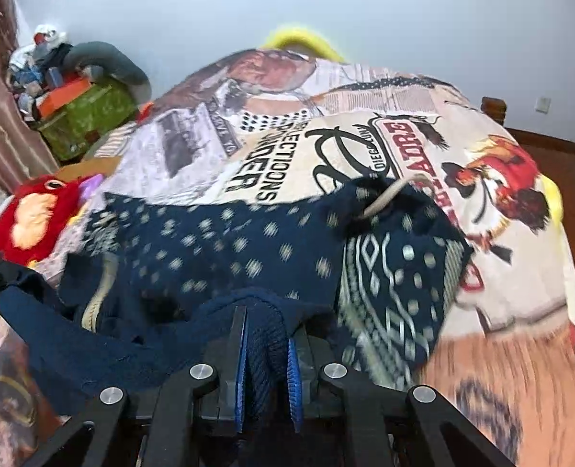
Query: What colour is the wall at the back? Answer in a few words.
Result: Pale grey
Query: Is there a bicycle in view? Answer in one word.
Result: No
Query: Estimate depth: the spot @ (32, 215). Report lengths in cm.
Result: about 46.1 centimeters
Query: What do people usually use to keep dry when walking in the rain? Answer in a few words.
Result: An umbrella or raincoat
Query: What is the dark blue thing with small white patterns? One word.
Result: Fabric
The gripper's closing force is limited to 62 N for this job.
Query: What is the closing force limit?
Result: The closing force limit is 62 N.
Query: At what distance from the camera does point (389, 290) appear? Report lengths in cm.
Result: about 19.8 centimeters
Query: What's the depth to the spot @ (90, 115)? Report lengths in cm.
Result: about 115.9 centimeters
